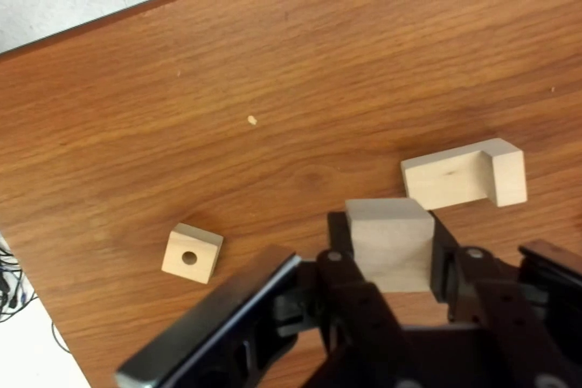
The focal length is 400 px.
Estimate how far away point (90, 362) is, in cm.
29.4
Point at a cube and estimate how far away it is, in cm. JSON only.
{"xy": [392, 254], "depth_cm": 14.9}
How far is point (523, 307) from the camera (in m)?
0.095
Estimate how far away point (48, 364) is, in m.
1.266
